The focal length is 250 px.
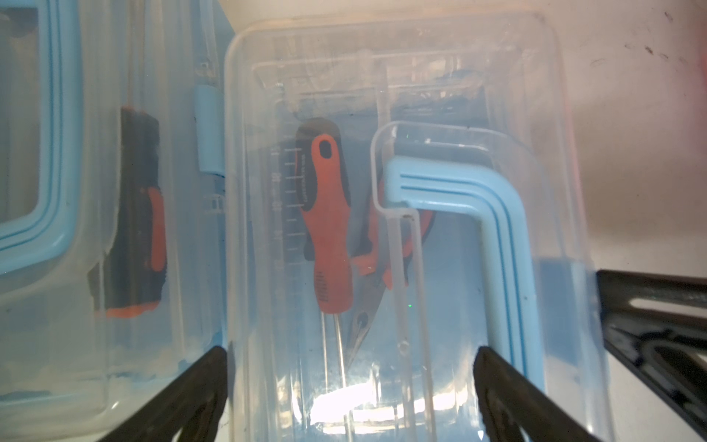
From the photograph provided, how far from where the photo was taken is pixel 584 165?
0.714 ft

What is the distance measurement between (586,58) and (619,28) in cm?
4.2

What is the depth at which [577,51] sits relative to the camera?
22.6cm

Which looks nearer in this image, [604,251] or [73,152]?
[73,152]

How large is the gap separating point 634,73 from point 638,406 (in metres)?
0.268

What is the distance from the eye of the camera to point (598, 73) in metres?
0.224

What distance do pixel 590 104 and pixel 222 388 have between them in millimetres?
332

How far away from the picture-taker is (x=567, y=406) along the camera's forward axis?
20.1 centimetres

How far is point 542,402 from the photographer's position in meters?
0.067

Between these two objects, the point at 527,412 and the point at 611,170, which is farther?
the point at 611,170

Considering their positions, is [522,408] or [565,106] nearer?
[522,408]

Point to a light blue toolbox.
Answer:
[402,95]

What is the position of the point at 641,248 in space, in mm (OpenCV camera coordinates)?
(247, 23, 210)

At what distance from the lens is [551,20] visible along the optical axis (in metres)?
0.229

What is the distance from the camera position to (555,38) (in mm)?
228

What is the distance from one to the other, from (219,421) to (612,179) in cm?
32.0

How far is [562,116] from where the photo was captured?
0.727 ft

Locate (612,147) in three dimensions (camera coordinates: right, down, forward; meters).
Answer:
(0.230, -0.060, 0.218)
